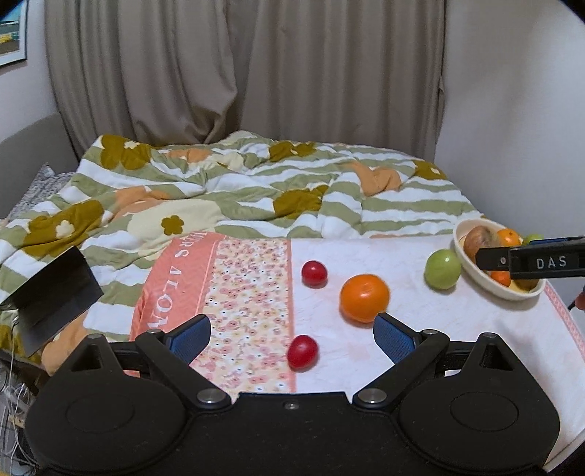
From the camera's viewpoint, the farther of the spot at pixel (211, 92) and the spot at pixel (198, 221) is the spot at pixel (211, 92).
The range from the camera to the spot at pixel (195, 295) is 328 mm.
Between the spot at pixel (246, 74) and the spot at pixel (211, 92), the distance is 207 mm.
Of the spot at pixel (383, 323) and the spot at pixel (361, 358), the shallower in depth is the spot at pixel (383, 323).
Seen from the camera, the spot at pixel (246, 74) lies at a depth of 1124 mm.
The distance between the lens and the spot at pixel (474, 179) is 1035 mm.
